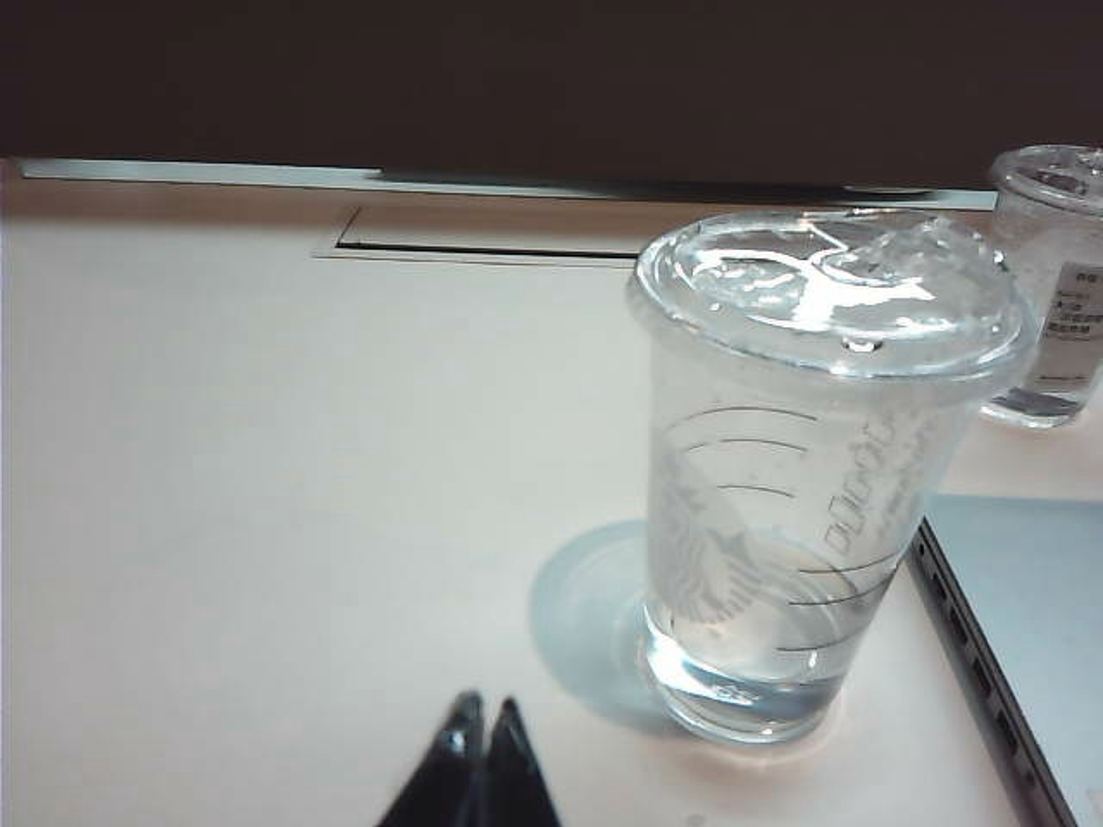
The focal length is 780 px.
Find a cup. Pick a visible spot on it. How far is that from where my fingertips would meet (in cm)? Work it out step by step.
Where the fingertips would meet: pixel (489, 728), depth ≈ 9.5 cm
Cup: pixel (1046, 223), depth ≈ 36.8 cm
Ahead = object depth - fingertip depth = 36.8 - 9.5 = 27.3 cm
Right of the fingertips ≈ 23.4 cm
Down from the fingertips ≈ -12.8 cm
Distance = √(ahead² + right² + down²) = √(27.3² + 23.4² + (-12.8)²) = 38.2 cm
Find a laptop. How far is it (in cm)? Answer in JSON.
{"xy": [1012, 567], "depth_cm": 29.7}
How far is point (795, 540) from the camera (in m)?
0.20
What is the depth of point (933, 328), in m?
0.18
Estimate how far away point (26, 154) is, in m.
0.69
